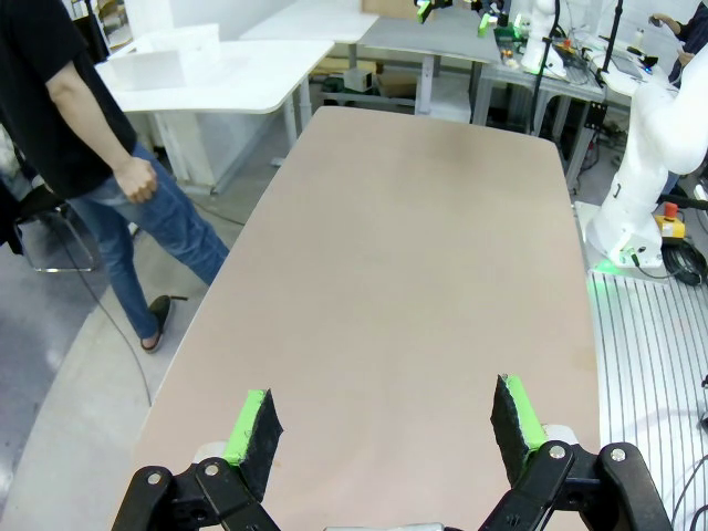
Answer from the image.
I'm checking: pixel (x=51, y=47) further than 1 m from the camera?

no

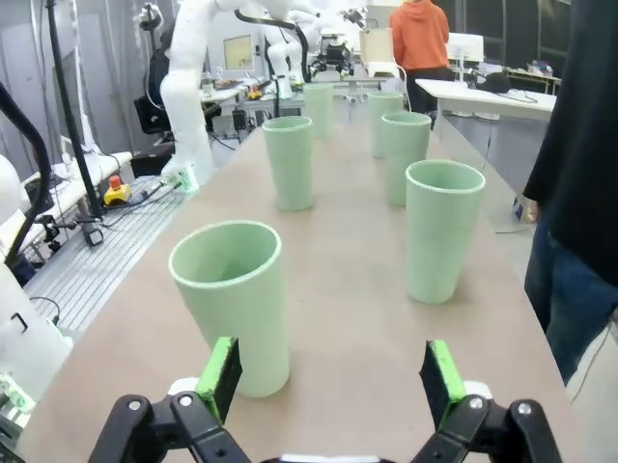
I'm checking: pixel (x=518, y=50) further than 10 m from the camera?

no

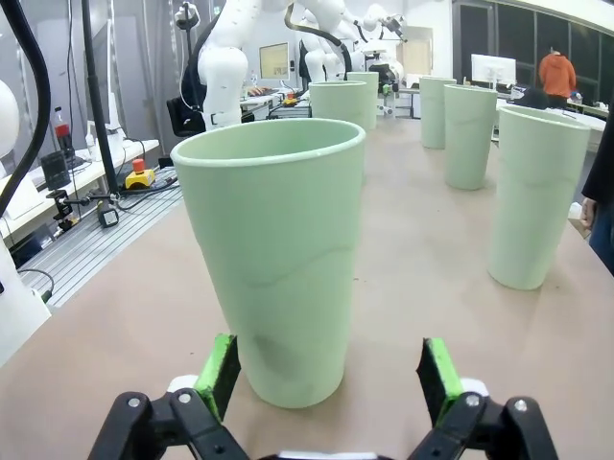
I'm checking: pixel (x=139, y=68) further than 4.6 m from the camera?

no

